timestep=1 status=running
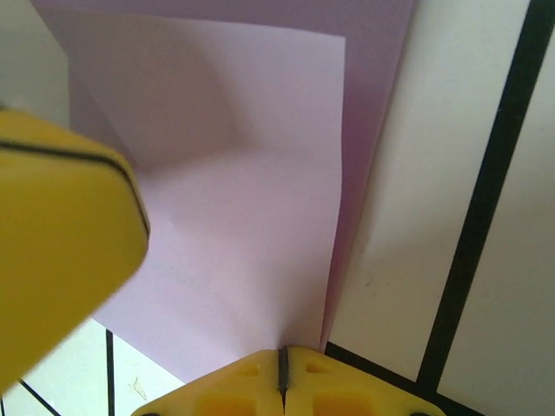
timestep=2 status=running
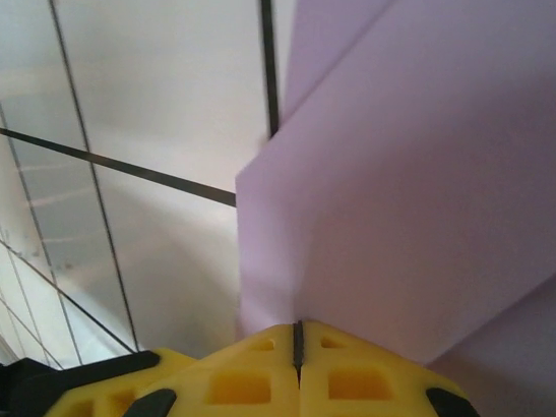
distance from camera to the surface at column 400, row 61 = 64 mm.
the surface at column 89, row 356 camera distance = 265 mm.
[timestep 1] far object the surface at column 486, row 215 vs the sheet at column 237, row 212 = The sheet at column 237, row 212.
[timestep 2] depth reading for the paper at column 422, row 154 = 66 mm.
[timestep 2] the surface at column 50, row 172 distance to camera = 196 mm.
